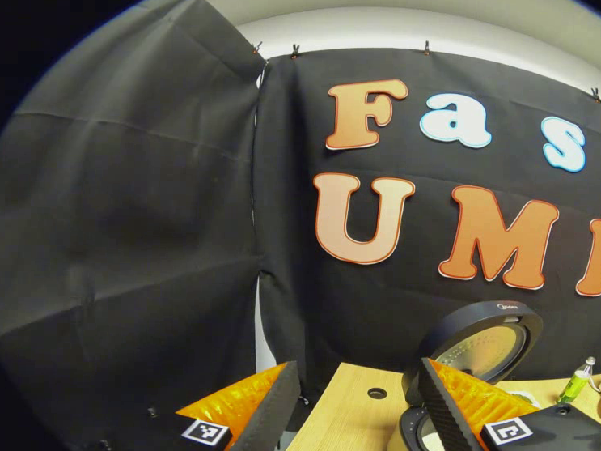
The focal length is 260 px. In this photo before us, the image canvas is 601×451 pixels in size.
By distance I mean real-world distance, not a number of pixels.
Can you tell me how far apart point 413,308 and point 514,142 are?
726mm

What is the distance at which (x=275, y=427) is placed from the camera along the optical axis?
8.7 cm

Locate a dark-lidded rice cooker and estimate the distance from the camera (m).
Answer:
[476, 348], 0.284 m

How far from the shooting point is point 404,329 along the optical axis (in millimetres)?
746

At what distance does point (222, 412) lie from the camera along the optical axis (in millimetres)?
82

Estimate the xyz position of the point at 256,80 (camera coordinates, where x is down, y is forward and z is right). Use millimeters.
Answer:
(-703, 938, -227)

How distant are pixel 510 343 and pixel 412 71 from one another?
0.99 meters

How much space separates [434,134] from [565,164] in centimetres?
48.3

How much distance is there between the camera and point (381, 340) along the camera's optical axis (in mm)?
789

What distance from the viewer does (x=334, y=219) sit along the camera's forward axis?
86.5 centimetres

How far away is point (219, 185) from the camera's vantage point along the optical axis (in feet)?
2.63

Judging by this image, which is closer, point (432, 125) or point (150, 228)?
point (150, 228)

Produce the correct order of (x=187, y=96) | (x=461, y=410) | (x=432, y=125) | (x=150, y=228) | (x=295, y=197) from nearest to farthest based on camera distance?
1. (x=461, y=410)
2. (x=150, y=228)
3. (x=187, y=96)
4. (x=432, y=125)
5. (x=295, y=197)

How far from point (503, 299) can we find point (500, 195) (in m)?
0.38

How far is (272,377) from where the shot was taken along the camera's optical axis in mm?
119

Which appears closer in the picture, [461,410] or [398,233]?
[461,410]

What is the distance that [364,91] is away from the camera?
2.640ft

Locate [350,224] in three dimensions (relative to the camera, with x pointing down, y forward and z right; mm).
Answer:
(-4, 837, 164)
